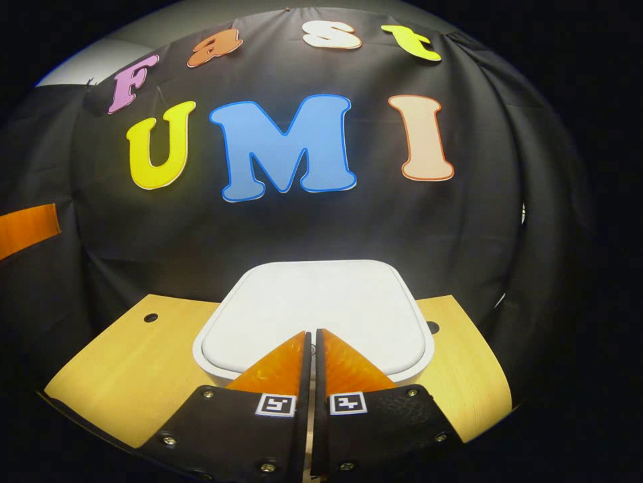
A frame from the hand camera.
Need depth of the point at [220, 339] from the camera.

15.1 centimeters

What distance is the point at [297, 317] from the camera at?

18.7 centimeters

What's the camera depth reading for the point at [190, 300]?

57.3 centimeters

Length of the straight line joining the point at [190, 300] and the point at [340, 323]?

60.3 centimeters

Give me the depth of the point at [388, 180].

47.9 centimeters

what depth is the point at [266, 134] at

42.8 centimeters

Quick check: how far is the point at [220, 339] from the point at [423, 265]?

55.9 centimeters

